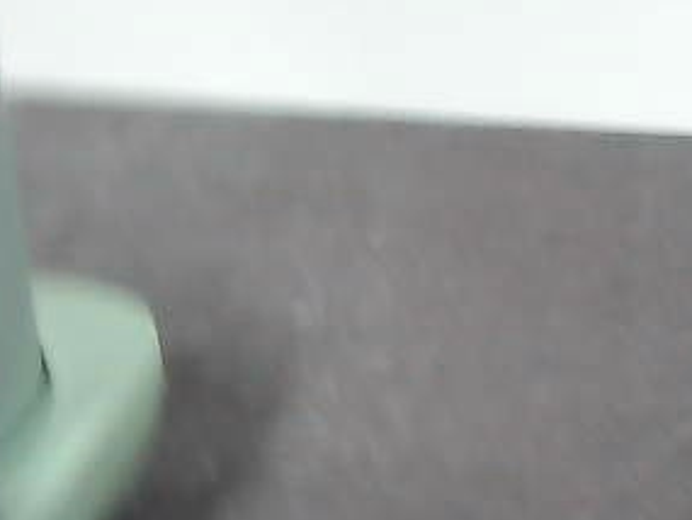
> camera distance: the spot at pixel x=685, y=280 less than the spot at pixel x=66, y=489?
No.
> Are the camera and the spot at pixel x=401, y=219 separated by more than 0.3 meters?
Yes.
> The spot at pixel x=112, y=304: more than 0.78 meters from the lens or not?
No.
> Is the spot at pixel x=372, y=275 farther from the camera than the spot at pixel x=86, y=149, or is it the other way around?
spot at pixel x=86, y=149
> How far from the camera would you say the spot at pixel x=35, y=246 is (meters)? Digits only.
0.564
